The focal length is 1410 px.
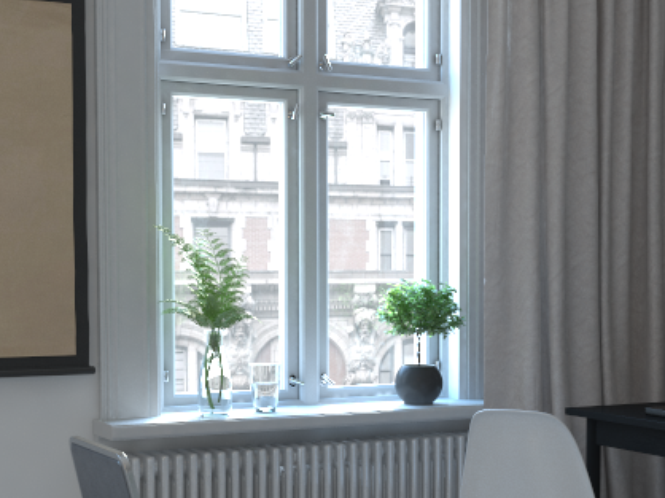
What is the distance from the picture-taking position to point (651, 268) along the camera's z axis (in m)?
4.65

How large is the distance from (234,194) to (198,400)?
0.68m

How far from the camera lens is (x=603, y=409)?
13.9ft

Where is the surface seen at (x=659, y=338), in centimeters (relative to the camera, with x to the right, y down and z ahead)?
(109, 29, 463)

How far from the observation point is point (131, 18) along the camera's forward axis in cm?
416

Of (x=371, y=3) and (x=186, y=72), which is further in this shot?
(x=371, y=3)

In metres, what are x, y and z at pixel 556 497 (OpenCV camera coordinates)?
(0.59, 0.65, 3.64)

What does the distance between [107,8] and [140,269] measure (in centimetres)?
75

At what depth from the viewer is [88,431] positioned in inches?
162

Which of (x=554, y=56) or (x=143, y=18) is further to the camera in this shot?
(x=554, y=56)

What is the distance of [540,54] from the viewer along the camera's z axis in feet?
15.0

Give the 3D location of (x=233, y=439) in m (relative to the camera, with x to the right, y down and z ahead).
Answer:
(-0.30, 0.58, 4.30)

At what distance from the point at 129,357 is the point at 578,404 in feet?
4.81

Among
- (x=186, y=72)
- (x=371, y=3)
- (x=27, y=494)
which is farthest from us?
(x=371, y=3)

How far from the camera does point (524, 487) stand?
12.0ft

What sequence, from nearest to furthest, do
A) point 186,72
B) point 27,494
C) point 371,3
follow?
1. point 27,494
2. point 186,72
3. point 371,3

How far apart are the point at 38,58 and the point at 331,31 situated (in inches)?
39.8

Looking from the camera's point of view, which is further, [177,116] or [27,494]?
[177,116]

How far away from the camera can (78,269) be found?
13.3 feet

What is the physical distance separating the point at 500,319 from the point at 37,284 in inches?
56.7

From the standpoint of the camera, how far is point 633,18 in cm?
469

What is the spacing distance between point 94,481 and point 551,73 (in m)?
2.09

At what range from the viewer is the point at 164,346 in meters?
4.32
